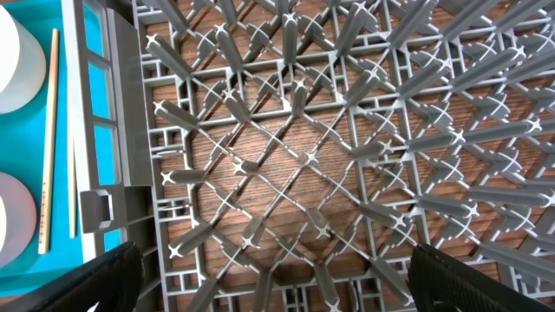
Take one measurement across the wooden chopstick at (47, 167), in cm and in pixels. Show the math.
Actual span ≈ 24.1 cm
Opposite edges: (43, 253), (56, 28)
Span in the image = √((56 - 43)² + (253 - 28)²) = 225 px
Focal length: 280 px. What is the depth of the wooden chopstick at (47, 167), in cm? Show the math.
Depth = focal length · actual span / span in the image = 280 · 24.1 / 225 = 30.0 cm
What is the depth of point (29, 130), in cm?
30.2
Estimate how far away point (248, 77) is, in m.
0.29
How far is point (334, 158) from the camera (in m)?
0.28
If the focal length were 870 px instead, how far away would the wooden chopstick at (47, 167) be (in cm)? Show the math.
Depth = focal length · actual span / span in the image = 870 · 24.1 / 225 = 93.2 cm
